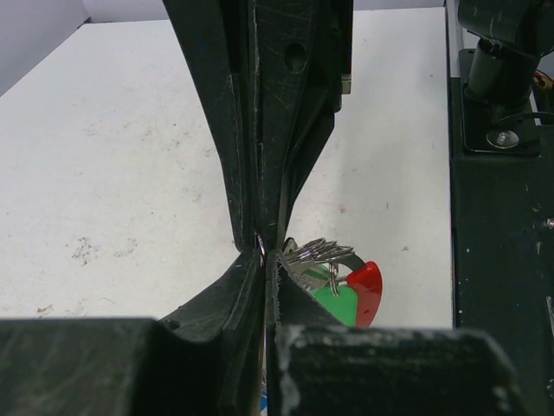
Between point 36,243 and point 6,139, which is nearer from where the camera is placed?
point 36,243

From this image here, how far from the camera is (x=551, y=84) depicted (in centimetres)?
44.4

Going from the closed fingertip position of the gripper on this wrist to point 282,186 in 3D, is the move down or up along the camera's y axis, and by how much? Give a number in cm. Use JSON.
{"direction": "up", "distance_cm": 2.7}

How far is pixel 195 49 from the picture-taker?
0.14 metres

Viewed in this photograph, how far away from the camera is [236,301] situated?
0.09 metres

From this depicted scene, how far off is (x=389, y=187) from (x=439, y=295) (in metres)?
0.12

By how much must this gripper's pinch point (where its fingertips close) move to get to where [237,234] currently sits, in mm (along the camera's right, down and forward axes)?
(-12, -8, 7)

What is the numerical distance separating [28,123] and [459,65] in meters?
0.62

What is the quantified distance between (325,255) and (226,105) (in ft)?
0.26

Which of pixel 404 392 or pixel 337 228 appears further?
pixel 337 228

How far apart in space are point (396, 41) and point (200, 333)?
0.58 metres

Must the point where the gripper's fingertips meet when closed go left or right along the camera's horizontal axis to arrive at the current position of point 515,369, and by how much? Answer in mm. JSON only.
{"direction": "right", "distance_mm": 168}

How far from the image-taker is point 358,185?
382mm

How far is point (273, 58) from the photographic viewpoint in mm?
131

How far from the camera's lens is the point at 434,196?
1.177 ft

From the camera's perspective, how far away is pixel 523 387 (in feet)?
0.80

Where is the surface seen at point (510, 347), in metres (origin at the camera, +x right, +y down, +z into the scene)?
(0.166, 0.099, 0.262)

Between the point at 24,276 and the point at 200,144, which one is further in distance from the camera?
the point at 200,144

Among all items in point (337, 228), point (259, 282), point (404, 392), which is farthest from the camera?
point (337, 228)

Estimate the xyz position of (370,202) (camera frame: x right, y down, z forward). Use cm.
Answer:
(9.1, -0.5, 36.6)

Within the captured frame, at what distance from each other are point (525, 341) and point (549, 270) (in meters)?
0.07

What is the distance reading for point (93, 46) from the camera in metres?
0.71

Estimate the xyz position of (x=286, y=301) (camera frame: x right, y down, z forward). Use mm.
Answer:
(2, 22, 90)

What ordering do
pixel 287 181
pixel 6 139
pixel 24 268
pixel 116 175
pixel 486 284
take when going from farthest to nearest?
pixel 6 139 > pixel 116 175 > pixel 24 268 > pixel 486 284 > pixel 287 181

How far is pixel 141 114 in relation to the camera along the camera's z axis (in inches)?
20.83

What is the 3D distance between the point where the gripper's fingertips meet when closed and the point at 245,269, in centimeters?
3.4

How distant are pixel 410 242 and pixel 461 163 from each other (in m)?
0.11
